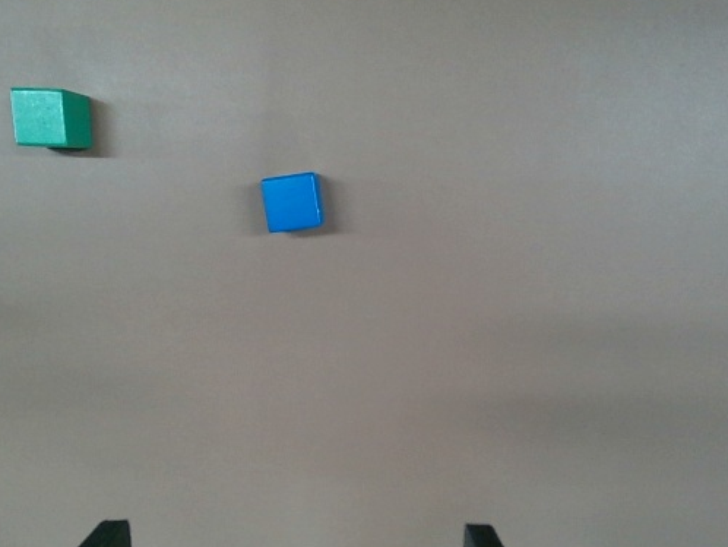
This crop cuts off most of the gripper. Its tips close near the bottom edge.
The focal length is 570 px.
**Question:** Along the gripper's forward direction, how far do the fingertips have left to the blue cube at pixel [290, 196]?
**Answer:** Approx. 37.8 cm

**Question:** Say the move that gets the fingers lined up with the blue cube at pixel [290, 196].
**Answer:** Left: 3.3 cm; up: 14.1 cm

